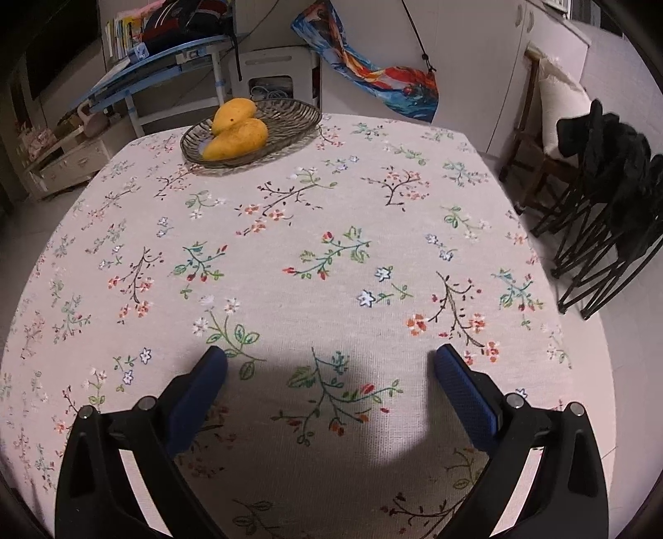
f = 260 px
Query: What distance is the spot at pixel (182, 244) from the camera at (inches)? Tell me briefly.
Result: Looks like 6 in.
Query: What distance is the spot at pixel (504, 200) from the camera at (inches)? Tell me briefly.
Result: Looks like 7 in.
Query: What distance is the spot at pixel (316, 67) from the camera at (inches)? Tell me briefly.
Result: Looks like 30 in.
